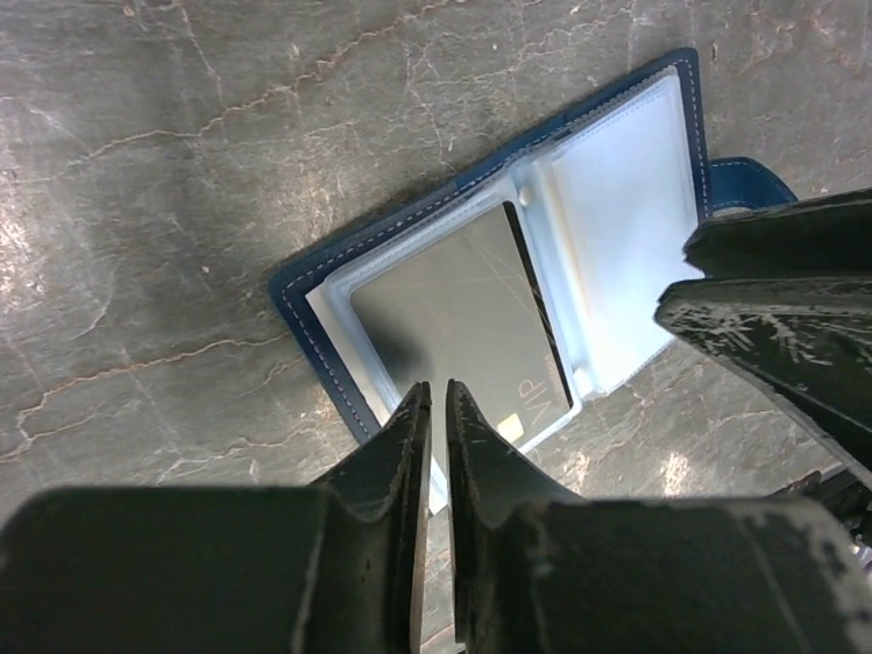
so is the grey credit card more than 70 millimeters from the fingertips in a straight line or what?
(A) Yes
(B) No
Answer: (B) No
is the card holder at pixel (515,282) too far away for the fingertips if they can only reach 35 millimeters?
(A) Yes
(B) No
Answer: (A) Yes
